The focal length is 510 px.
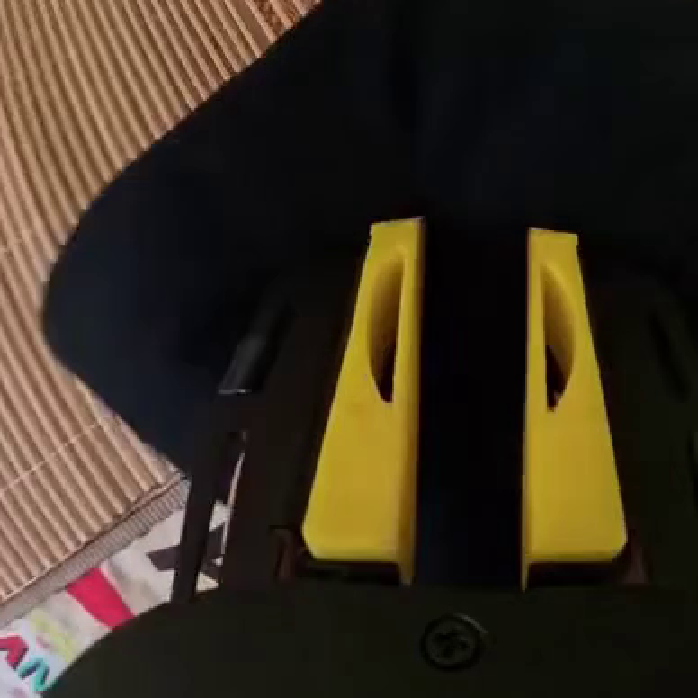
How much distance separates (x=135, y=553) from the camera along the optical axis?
0.233m

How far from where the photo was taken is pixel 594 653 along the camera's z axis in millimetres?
47

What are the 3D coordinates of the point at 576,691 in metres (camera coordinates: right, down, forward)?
(0.021, 0.038, 0.045)

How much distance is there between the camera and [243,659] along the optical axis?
5.5 centimetres

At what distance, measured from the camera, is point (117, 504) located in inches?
9.09

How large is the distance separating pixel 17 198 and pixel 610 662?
295 millimetres

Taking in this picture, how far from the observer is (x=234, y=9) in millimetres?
262

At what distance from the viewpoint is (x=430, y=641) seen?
0.054 m

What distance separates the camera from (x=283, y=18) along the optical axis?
10.46 inches

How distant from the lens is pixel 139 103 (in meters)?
0.249

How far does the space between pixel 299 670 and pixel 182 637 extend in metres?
0.015

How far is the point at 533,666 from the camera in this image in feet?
0.158

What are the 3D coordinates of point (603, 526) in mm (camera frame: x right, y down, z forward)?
(34, 26, 64)

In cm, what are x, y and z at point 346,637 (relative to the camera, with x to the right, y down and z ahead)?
(-0.2, 3.3, 5.5)

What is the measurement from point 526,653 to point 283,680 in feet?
0.086

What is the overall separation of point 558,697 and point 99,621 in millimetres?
255
